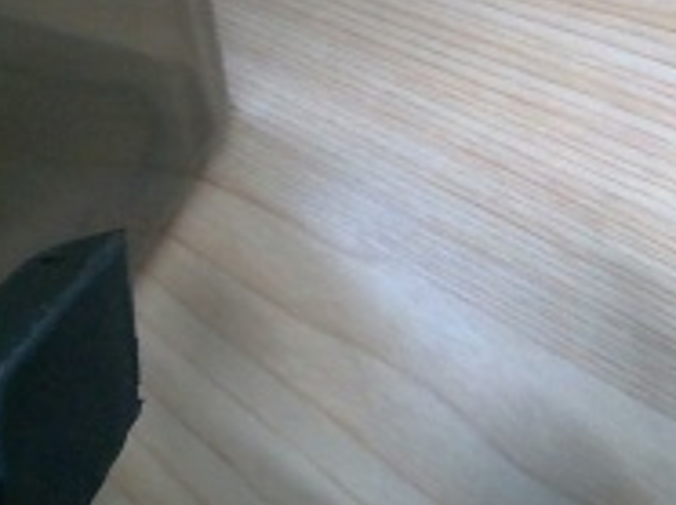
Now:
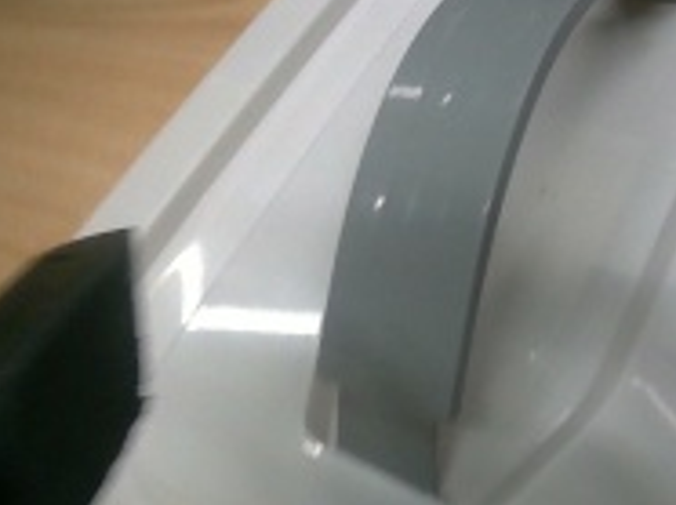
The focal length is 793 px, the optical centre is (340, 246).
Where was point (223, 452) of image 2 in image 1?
out of view
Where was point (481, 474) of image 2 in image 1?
out of view
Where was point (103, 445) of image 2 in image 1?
on the gripper
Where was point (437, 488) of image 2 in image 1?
out of view
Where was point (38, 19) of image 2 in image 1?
out of view
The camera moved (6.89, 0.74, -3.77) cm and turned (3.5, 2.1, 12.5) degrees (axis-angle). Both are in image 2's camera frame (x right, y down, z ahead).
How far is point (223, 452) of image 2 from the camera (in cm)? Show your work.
Same point in image 1: out of view, so can't triangulate
Depth by eye ≈ 14.5 cm
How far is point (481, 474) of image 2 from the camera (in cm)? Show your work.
Same point in image 1: out of view, so can't triangulate
Depth by eye ≈ 13.3 cm
